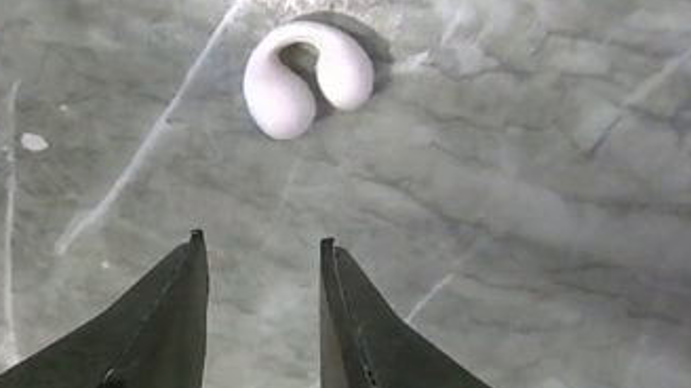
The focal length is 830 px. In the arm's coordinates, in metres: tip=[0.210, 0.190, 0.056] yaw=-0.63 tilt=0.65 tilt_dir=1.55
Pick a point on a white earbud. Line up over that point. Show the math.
White earbud: pixel (281, 102)
Spot straight below the gripper: (348, 178)
Error right in the image: about -0.014 m
Error up in the image: about 0.018 m
Image right, in the arm's axes = (cos(yaw), sin(yaw)) = (cos(-0.63), sin(-0.63)) = (0.808, -0.589)
Image up, in the arm's axes = (-sin(yaw), cos(yaw)) = (0.589, 0.808)
Move = error right * image right + error up * image up = -0.014 * (0.808, -0.589) + 0.018 * (0.589, 0.808) = (-0.001, 0.023) m
Target = tip + move = (0.210, 0.190) + (-0.001, 0.023) = (0.209, 0.213) m
Distance to move = sqrt((-0.001)^2 + 0.023^2) = 0.023 m
Already lined up (within 0.02 m)? 0.023 >= 0.02, so no
